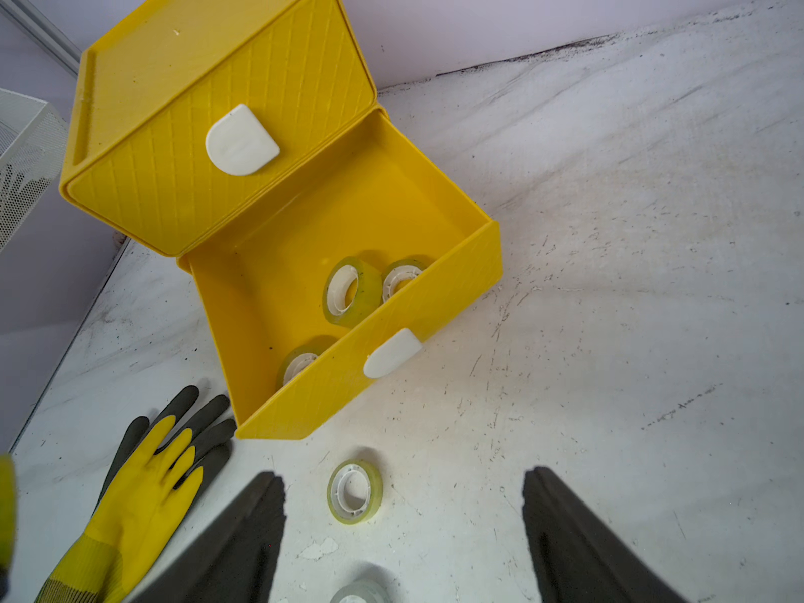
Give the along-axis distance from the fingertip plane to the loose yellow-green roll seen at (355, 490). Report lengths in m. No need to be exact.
0.12

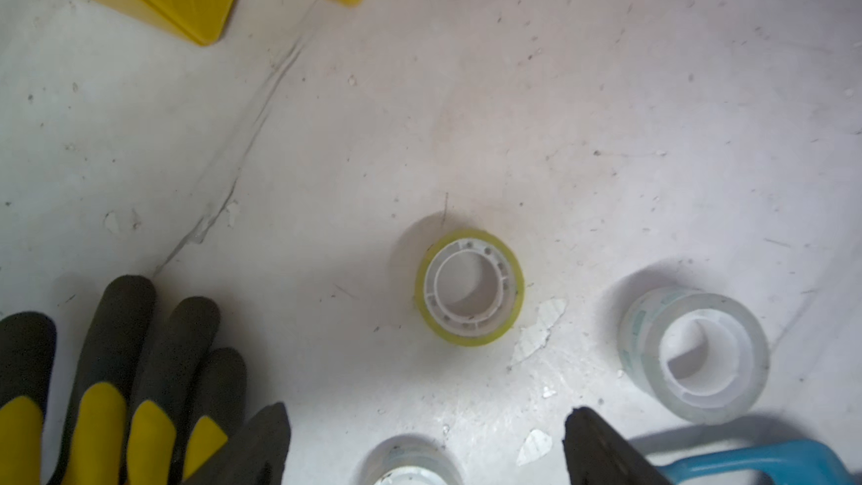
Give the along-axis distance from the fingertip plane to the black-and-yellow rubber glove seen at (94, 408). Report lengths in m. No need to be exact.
0.02

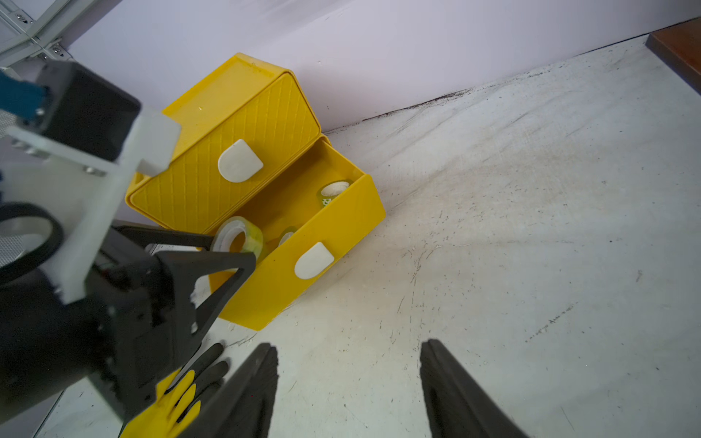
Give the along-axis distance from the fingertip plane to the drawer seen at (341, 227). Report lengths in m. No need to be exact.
0.15

